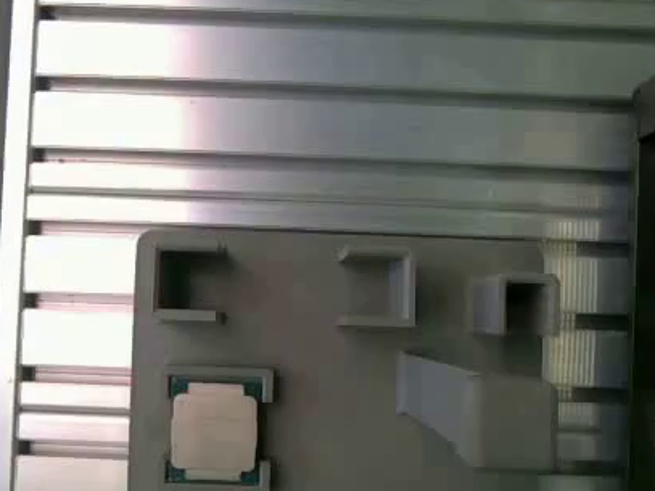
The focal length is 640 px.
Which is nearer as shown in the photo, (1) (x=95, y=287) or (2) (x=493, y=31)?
(1) (x=95, y=287)

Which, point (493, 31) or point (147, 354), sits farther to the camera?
point (493, 31)

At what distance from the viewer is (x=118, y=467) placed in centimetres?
32.7

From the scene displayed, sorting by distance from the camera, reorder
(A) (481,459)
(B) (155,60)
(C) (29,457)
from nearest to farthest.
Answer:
(A) (481,459)
(C) (29,457)
(B) (155,60)

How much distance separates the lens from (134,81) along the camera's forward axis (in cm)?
35.2

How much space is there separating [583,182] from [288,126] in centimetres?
16.5

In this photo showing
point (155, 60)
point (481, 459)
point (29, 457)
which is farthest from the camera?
point (155, 60)

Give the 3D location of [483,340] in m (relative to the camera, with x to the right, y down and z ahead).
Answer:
(0.082, 0.051, 0.347)

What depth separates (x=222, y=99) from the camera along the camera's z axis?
354 millimetres

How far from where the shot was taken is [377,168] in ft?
1.177

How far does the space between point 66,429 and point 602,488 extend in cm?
29.3

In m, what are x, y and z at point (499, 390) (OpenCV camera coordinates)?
(0.054, 0.046, 0.204)

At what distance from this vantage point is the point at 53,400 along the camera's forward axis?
12.95 inches

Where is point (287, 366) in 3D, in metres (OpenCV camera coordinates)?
(-0.021, 0.064, 0.335)

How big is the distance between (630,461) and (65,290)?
0.311 m

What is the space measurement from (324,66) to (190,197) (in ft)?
0.337

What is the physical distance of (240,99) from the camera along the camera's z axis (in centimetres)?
35.5

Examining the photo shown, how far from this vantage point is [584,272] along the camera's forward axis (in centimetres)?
36.3

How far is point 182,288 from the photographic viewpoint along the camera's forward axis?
334 mm

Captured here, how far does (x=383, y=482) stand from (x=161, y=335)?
141 millimetres

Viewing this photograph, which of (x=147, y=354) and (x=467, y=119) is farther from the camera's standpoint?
(x=467, y=119)

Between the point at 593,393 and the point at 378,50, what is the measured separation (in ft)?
0.725

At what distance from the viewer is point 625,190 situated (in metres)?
0.370
